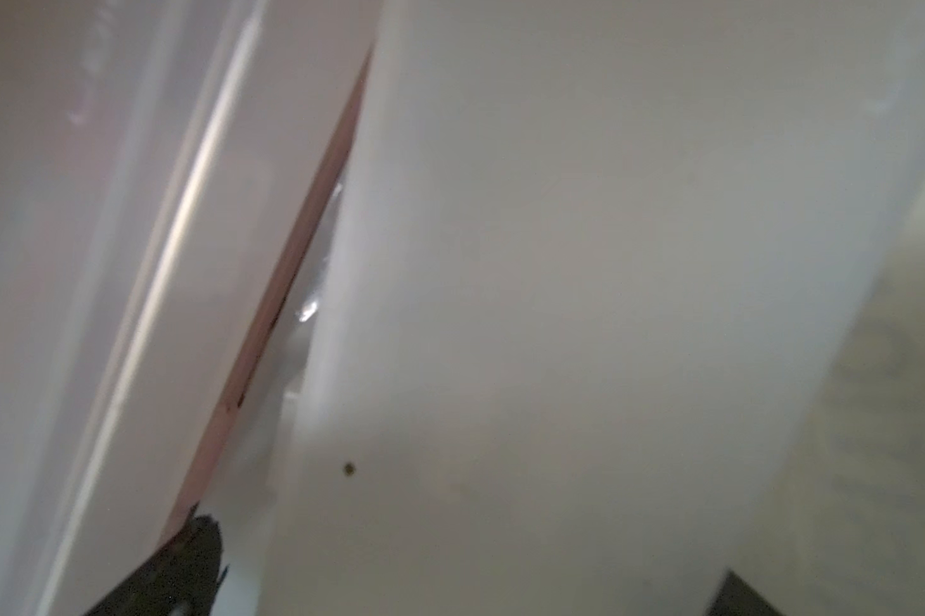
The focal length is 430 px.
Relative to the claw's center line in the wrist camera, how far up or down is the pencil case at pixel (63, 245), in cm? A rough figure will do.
6 centimeters up
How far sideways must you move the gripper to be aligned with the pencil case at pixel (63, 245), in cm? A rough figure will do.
6 centimeters to the left
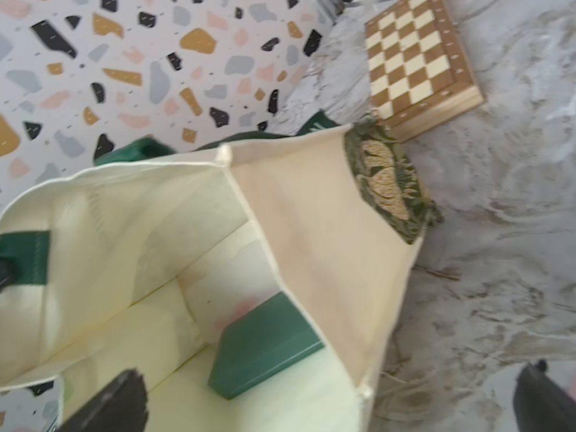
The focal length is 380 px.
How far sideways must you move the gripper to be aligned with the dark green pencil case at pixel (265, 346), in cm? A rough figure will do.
6 centimeters to the left
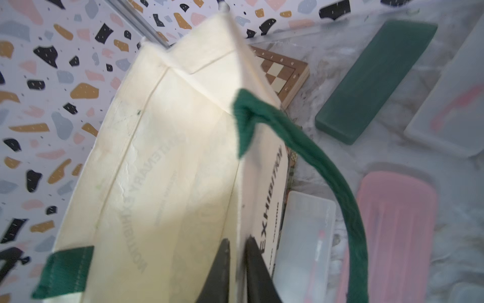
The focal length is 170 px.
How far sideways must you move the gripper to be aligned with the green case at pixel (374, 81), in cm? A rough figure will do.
21 centimeters to the right
